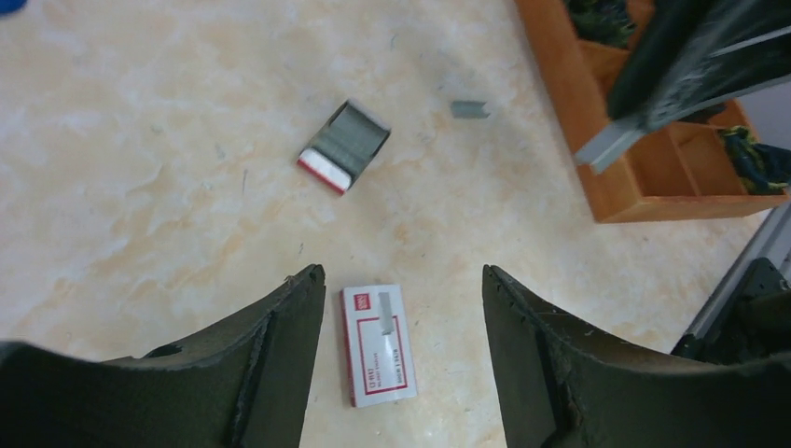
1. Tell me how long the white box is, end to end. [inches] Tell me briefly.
Measured end to end, the white box is approximately 2.6 in.
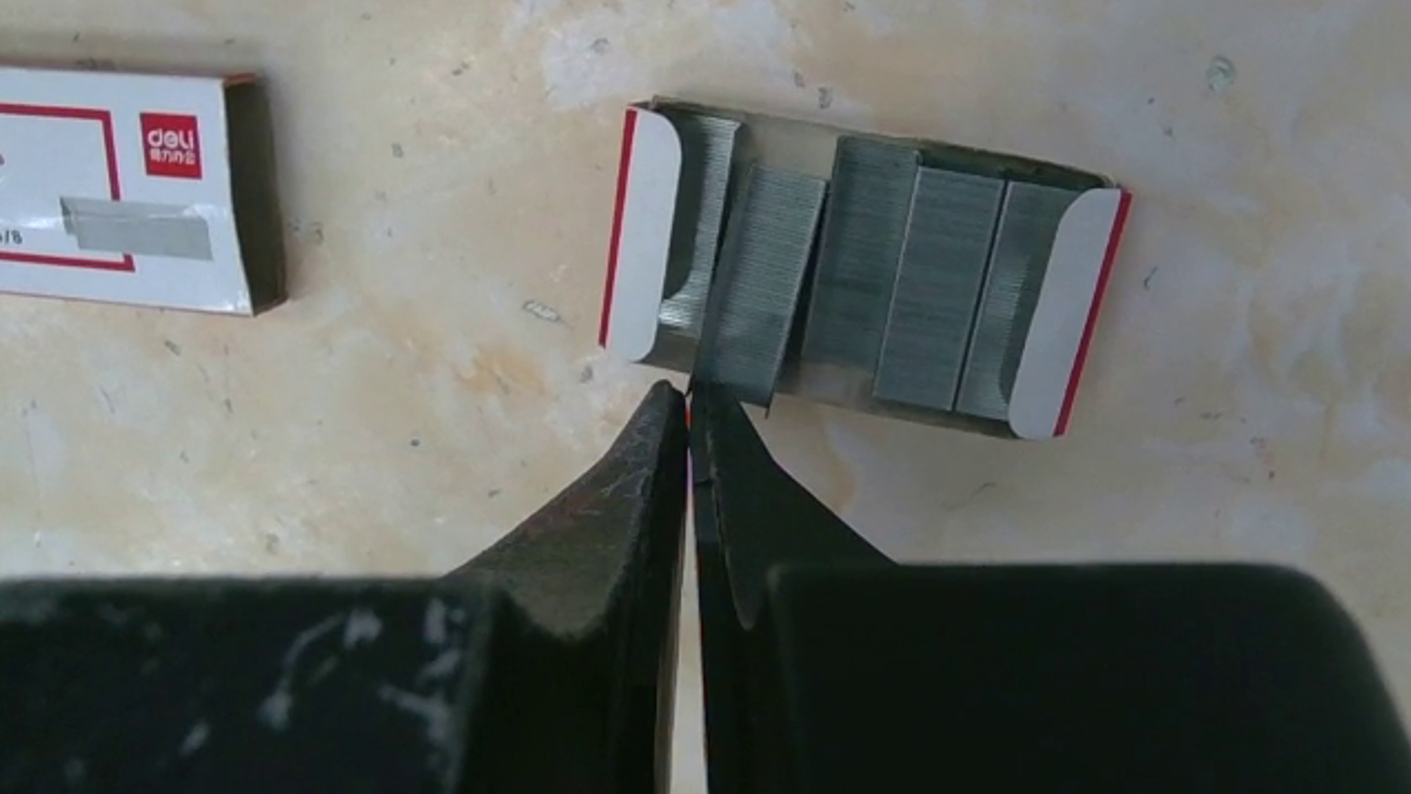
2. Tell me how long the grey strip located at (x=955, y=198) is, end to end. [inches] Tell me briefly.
Measured end to end, the grey strip located at (x=955, y=198) is approximately 1.4 in.
